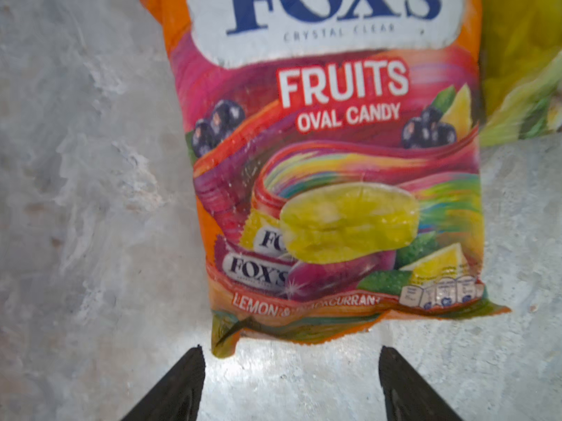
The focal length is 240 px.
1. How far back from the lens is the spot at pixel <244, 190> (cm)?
About 8.6 cm.
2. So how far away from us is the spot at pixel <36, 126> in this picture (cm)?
About 11.7 cm.
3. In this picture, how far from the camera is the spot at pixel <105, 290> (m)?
The spot at pixel <105, 290> sits about 0.119 m away.
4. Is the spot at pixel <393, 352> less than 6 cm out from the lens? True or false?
False
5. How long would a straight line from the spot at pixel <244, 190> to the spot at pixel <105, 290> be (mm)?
Around 92 mm.
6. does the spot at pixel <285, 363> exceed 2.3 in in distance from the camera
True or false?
True
